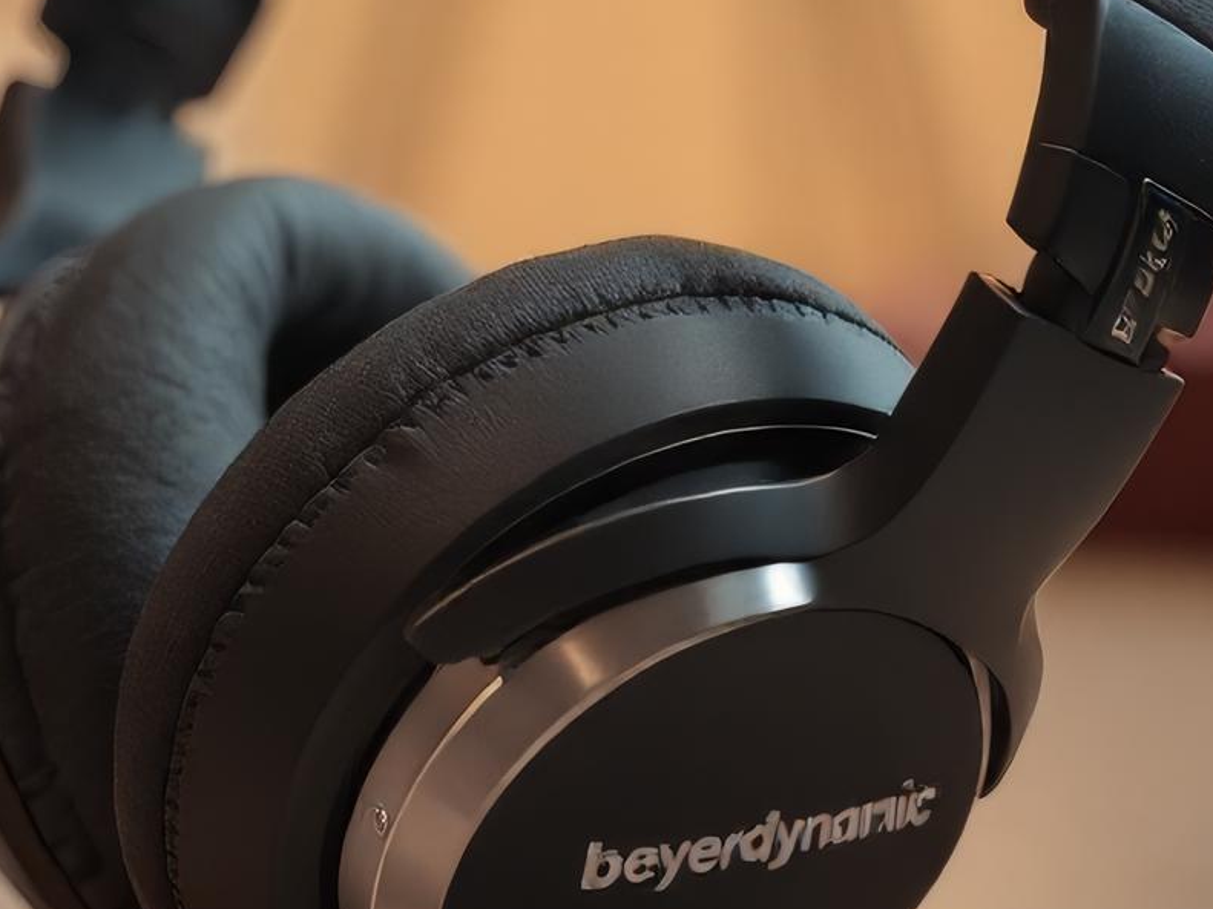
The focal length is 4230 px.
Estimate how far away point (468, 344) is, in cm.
46.3
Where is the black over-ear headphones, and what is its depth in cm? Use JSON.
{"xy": [572, 466], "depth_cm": 45.9}
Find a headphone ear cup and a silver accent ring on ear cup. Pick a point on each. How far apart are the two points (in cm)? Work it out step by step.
Headphone ear cup: at (135, 480), depth ≈ 50.2 cm
Silver accent ring on ear cup: at (482, 765), depth ≈ 45.6 cm
Difference across the image ≈ 4.9 cm
Depth difference = 50.2 − 45.6 = 4.6 cm
Total distance = √(difference across the image² + depth difference²) = √(4.9² + 4.6²) = 6.7 cm
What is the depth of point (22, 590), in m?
0.504
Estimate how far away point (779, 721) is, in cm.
46.6
